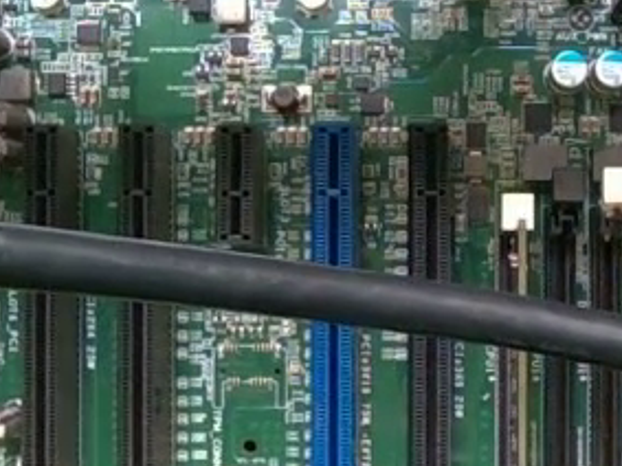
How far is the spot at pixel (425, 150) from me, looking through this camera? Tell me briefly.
The depth of the spot at pixel (425, 150) is 7.2 in.
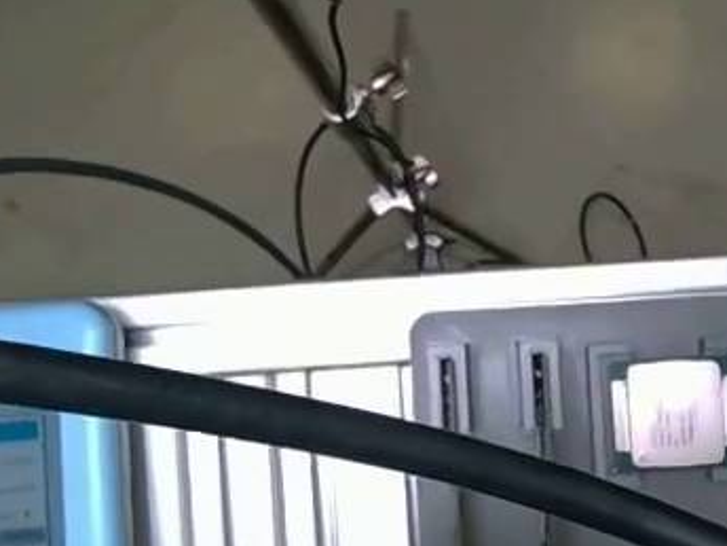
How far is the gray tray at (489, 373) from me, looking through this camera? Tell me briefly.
The depth of the gray tray at (489, 373) is 13.4 in.
